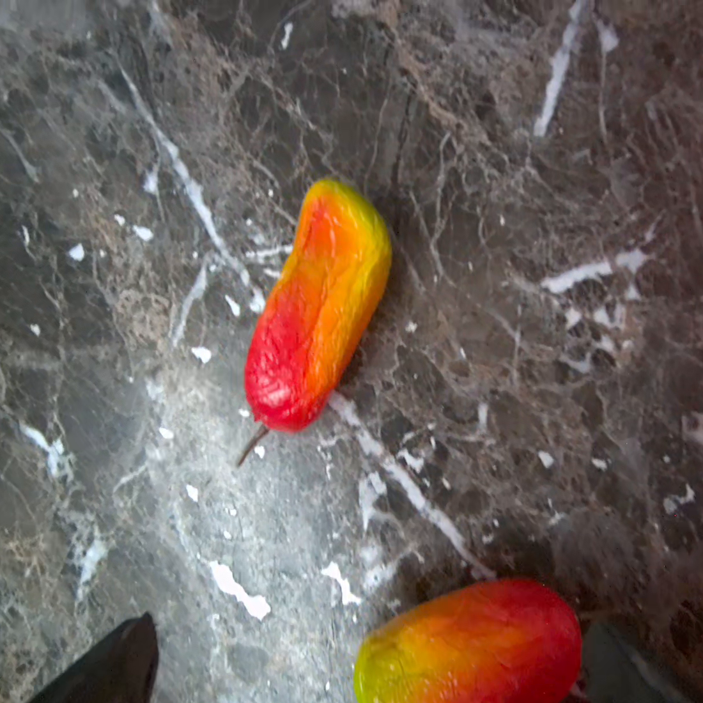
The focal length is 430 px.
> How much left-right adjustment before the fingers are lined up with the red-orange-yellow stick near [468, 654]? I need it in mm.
My estimate is 33 millimetres right.
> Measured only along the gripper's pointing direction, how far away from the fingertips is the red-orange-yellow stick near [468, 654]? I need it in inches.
That'd be 1.1 inches.
